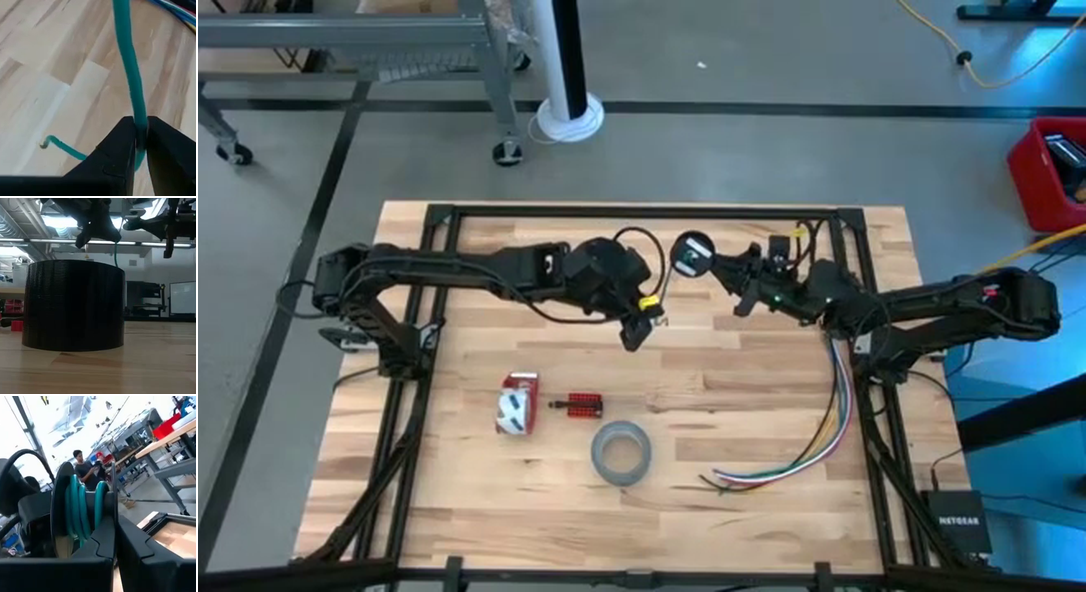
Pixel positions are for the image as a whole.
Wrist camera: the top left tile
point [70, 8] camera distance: 39.7 centimeters
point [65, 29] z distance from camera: 37.6 centimeters
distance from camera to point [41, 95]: 32.3 centimeters
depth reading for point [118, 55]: 38.6 centimeters
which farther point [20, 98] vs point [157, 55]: Point [157, 55]
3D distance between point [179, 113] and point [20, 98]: 22.9 centimeters
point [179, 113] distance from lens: 37.4 centimeters
